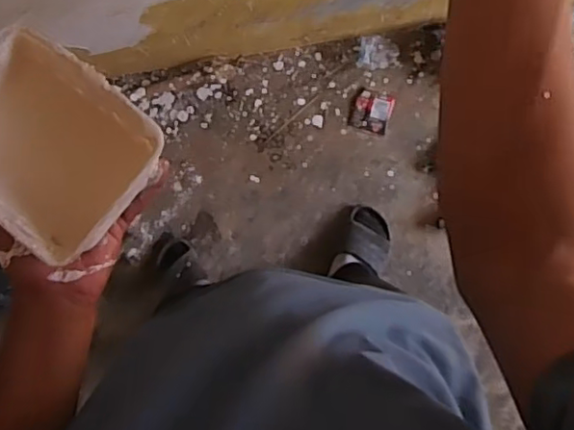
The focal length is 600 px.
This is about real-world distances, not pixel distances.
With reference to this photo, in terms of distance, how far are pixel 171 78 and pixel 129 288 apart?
1.627 feet

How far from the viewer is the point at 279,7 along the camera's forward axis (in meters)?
1.074

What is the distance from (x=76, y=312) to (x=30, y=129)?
0.154 metres

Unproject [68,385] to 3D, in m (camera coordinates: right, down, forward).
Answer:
(-0.158, 0.118, 0.441)

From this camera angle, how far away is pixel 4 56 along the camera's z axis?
43.9cm

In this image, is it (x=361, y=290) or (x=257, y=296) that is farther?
(x=361, y=290)

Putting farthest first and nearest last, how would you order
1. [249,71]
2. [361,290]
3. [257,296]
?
[249,71]
[361,290]
[257,296]

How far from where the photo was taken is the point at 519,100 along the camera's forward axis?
1.248ft

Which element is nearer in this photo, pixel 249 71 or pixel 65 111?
pixel 65 111

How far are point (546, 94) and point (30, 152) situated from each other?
38.1cm

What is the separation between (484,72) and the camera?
0.392 meters

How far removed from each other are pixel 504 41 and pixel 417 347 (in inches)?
11.03

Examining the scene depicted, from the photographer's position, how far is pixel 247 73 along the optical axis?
137.9 cm

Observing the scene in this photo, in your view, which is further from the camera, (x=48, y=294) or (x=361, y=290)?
(x=361, y=290)

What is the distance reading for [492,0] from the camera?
0.380m

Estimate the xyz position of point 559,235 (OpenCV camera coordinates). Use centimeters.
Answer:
(15.1, 0.6, 38.1)

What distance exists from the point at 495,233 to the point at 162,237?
3.557ft

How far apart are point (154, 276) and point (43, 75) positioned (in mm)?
984

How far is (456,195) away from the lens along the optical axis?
1.374 ft

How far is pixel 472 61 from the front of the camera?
397mm

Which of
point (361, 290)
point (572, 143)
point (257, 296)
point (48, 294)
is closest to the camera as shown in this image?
point (572, 143)

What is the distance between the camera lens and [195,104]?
1380 mm

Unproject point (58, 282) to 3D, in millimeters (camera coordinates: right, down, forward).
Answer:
(-167, 47, 432)
